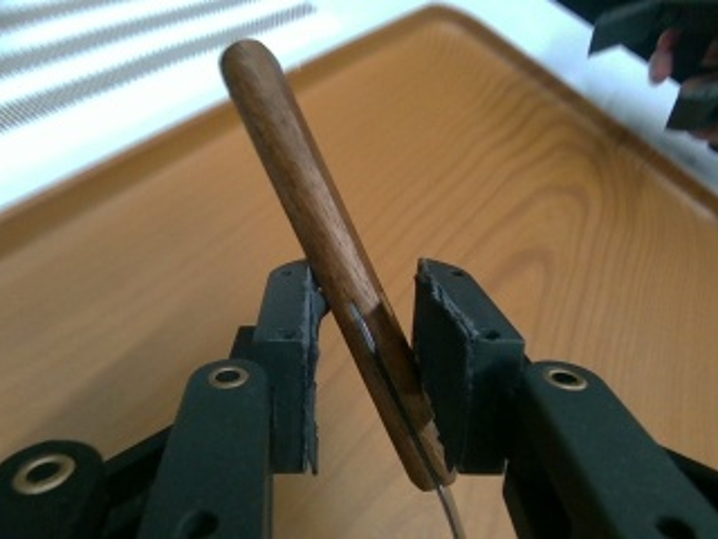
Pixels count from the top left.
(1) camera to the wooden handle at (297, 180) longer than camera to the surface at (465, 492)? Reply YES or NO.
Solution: NO
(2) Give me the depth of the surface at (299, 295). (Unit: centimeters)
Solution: 9 centimeters
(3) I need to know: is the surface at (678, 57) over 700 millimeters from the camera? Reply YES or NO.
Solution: NO
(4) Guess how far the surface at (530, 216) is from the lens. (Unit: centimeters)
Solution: 25 centimeters
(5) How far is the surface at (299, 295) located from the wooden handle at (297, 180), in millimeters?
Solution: 22 millimeters
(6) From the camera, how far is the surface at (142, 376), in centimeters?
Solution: 13 centimeters
